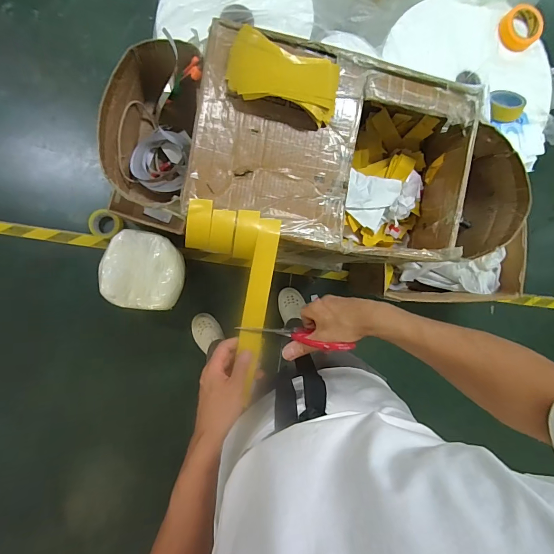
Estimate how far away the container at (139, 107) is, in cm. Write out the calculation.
Edge pixels: (162, 39), (135, 202)
Physical span ≈ 29.1 cm
Span in the image = √((162 - 135)² + (202 - 39)²) = 165 px
Focal length ≈ 340 px
Depth = focal length × physical span / span in the image = 340 × 29.1 / 165 = 60.0 cm
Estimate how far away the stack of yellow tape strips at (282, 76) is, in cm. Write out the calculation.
Edge pixels: (228, 55), (335, 100)
Physical span ≈ 17.4 cm
Span in the image = √((335 - 228)² + (100 - 55)²) = 116 px
Depth = focal length × physical span / span in the image = 340 × 17.4 / 116 = 51.0 cm
